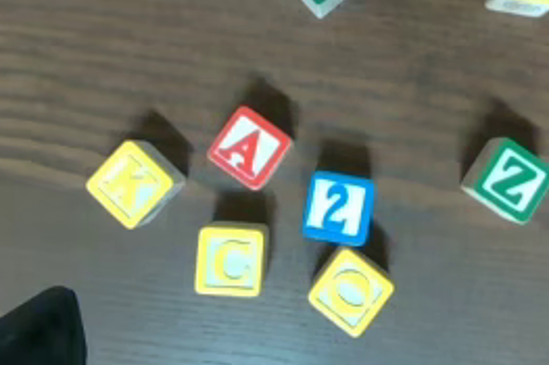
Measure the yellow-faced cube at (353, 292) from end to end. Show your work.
Real size ≈ 3.2 cm
Edges: (322, 269), (378, 312)
Size in the image = √((378 − 322)² + (312 − 269)²) = 71 px
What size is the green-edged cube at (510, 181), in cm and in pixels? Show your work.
Real size ≈ 3.4 cm
Edges: (478, 159), (540, 201)
Size in the image = √((540 − 478)² + (201 − 159)²) = 75 px
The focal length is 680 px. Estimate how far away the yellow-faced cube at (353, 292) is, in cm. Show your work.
Depth = focal length × real size / size in the image = 680 × 3.2 / 71 = 30.6 cm
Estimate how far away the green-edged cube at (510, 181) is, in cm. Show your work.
Depth = focal length × real size / size in the image = 680 × 3.4 / 75 = 30.8 cm
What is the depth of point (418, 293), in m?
0.34
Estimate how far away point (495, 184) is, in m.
0.31
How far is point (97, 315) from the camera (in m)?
0.34
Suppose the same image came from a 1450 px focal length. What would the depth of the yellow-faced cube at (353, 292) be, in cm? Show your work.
Depth = focal length × real size / size in the image = 1450 × 3.2 / 71 = 65.4 cm
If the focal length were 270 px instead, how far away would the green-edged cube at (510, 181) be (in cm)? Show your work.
Depth = focal length × real size / size in the image = 270 × 3.4 / 75 = 12.2 cm
